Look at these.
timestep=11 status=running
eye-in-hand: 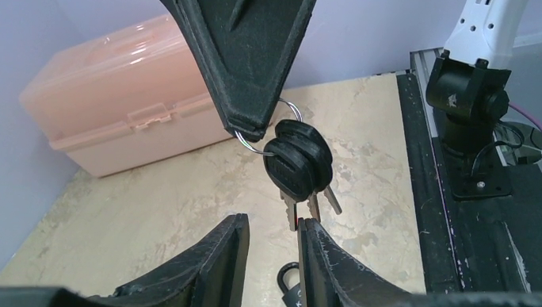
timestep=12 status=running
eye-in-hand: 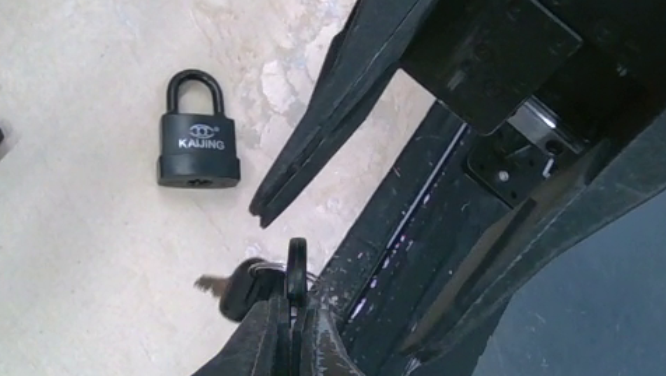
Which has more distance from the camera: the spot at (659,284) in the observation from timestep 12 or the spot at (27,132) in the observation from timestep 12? The spot at (659,284) in the observation from timestep 12
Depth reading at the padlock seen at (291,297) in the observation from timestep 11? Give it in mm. Around 388 millimeters
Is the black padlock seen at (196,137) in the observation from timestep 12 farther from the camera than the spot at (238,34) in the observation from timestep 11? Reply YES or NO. YES
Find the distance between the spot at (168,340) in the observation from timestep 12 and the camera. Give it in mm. Around 406 millimeters
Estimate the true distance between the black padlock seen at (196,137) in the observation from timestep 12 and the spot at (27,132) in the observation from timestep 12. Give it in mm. Around 112 millimeters
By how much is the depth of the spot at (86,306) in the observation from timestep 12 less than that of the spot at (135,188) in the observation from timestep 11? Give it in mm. 284 millimeters
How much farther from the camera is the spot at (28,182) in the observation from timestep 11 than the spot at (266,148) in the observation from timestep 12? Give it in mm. 218 millimeters
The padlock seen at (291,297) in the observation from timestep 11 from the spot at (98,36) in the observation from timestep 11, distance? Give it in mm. Around 758 millimeters
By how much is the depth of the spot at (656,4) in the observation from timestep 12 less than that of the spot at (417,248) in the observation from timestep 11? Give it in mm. 264 millimeters
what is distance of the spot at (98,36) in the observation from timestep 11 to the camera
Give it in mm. Around 831 millimeters
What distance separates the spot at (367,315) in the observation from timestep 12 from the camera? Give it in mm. Around 465 millimeters
